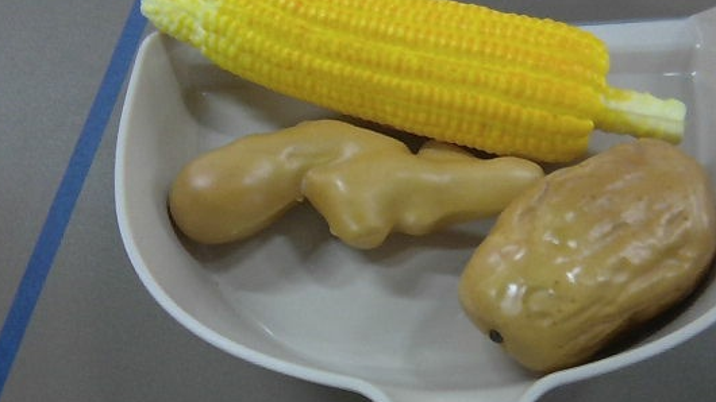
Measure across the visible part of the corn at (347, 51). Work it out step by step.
Actual size ≈ 20.1 cm
Opposite edges: (143, 11), (682, 118)
Apparent size = √((682 - 143)² + (118 - 11)²) = 550 px
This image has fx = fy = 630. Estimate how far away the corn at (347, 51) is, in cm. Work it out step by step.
Distance = focal length · actual size / apparent size = 630 · 20.1 / 550 = 23.0 cm
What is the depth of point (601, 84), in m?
0.224
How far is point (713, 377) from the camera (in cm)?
24.6
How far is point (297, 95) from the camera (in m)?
0.236
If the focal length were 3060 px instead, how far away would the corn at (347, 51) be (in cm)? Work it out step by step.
Distance = focal length · actual size / apparent size = 3060 · 20.1 / 550 = 111.8 cm
